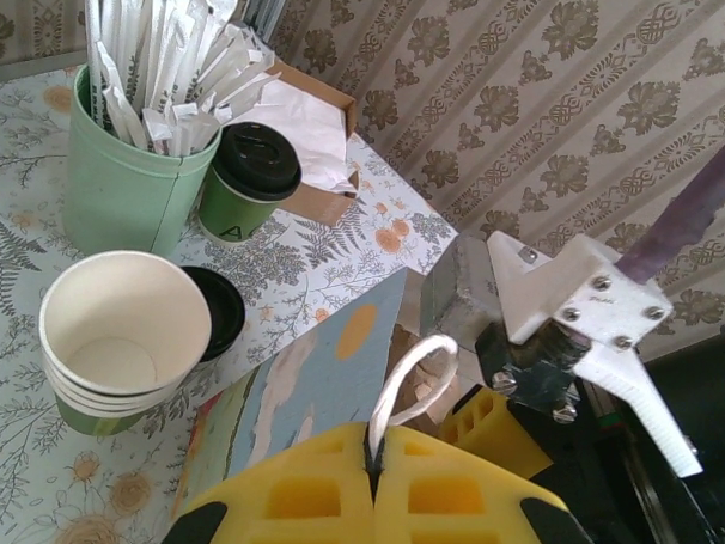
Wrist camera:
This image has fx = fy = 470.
viewer distance to the pale-green stick holder @ <127, 187> (cm) ... 35
the spot at <637, 322> distance from lens (cm) ... 10
camera-to-takeout coffee @ <250, 183> distance (cm) ... 42
straight-line distance the pale-green stick holder @ <127, 187> to the takeout coffee @ <250, 183> (cm) ... 10
depth of the spot at <583, 34> (cm) ... 58
line length the spot at <75, 496> to the spot at <115, 293> (cm) ... 16
farther item, the spot at <115, 293> vs the spot at <530, 457> ... spot at <115, 293>
the spot at <637, 322> distance from the spot at <494, 283> (cm) ... 4
